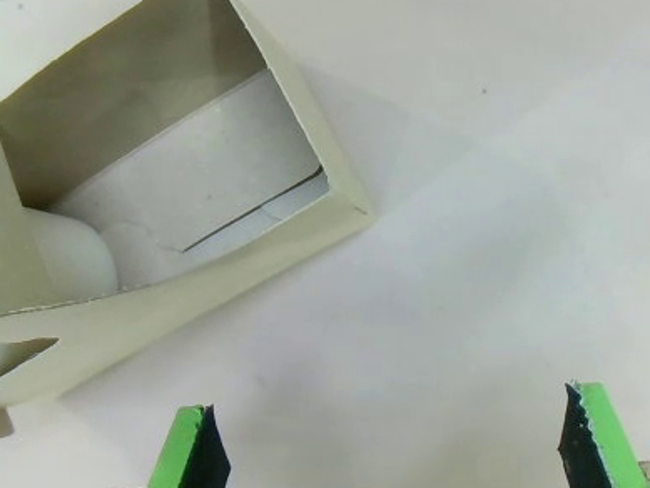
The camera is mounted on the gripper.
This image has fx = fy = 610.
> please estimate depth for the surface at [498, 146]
234 mm
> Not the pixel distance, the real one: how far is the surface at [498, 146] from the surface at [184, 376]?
164 mm
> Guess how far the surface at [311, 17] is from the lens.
257 mm
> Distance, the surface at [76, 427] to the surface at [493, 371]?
195 mm
